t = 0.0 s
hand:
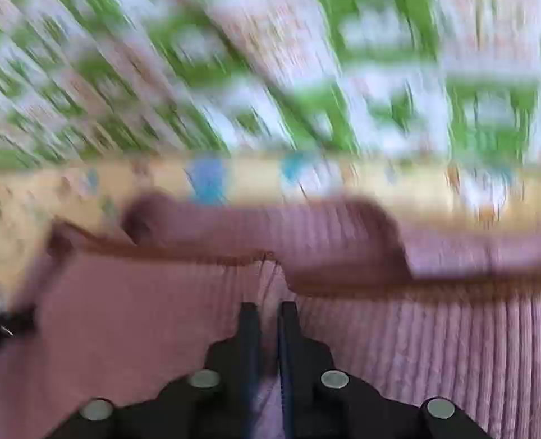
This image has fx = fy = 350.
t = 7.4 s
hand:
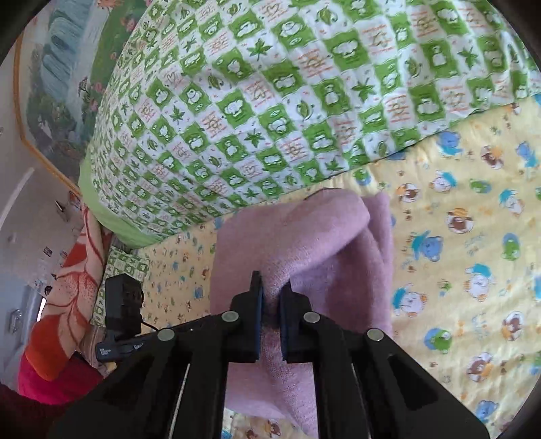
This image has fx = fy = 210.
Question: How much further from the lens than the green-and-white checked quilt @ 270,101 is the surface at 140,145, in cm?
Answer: about 7.1 centimetres

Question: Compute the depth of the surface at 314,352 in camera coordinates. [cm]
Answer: about 6.3 centimetres

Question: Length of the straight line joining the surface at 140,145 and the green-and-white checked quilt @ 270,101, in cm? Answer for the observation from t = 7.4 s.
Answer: about 24.1 centimetres

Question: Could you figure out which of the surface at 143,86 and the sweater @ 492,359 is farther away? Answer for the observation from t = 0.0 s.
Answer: the surface at 143,86

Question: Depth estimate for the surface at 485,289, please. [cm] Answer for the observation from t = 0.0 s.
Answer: about 10.7 centimetres

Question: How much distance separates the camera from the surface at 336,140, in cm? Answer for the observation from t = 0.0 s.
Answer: about 17.4 centimetres

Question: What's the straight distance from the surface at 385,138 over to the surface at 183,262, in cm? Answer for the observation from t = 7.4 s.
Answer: about 48.6 centimetres

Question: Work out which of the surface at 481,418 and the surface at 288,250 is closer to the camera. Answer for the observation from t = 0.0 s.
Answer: the surface at 481,418

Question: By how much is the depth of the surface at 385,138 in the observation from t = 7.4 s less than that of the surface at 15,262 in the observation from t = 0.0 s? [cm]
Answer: 9.9 centimetres

